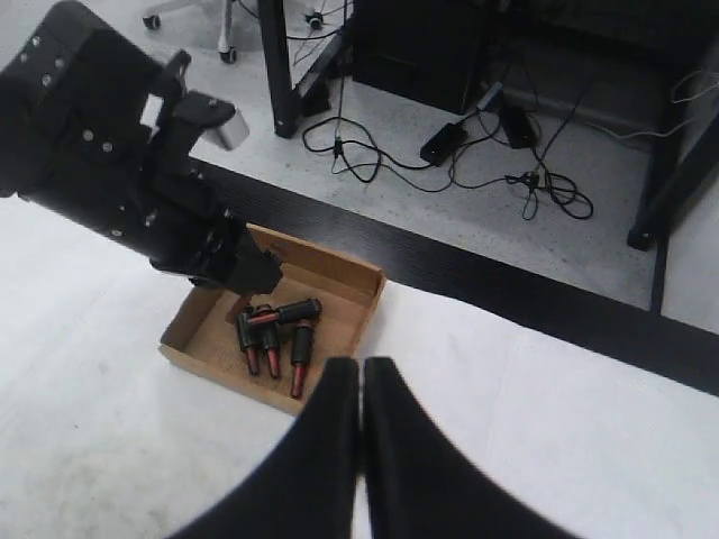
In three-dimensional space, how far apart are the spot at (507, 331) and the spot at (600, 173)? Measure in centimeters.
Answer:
131.1 centimeters.
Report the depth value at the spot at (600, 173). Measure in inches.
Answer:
66.1 inches.
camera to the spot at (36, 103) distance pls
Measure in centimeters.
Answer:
28.0 centimeters.
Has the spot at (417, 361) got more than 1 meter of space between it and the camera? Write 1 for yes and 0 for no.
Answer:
0
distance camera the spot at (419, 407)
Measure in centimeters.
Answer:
9.4 centimeters.
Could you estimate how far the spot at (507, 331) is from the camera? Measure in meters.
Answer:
0.543 meters.
